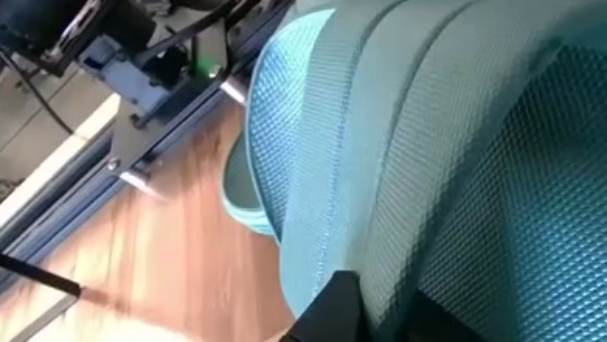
Q1. How far back from the lens is pixel x=531, y=199 (mm)?
A1. 112 mm.

Q2. Which one is closer up, pixel x=233, y=123 or pixel x=454, y=67?
A2. Pixel x=454, y=67.

Q3. I need the actual distance from pixel x=466, y=59 to pixel x=378, y=173, not the on-screen one. Give it in mm.
A3. 26 mm.

Q4. From the camera, how far is pixel x=128, y=10 (mm)?
A4. 351 mm.

Q5. What is the direct line distance between pixel x=531, y=199 and pixel x=233, y=123 (mm)?
A5. 252 mm.

Q6. Depth comparison between pixel x=357, y=336 and pixel x=378, y=173: which is farther?
A6. Pixel x=378, y=173.

Q7. Checking: how far is pixel x=357, y=336 from pixel x=128, y=10 (mm)?
A7. 330 mm.

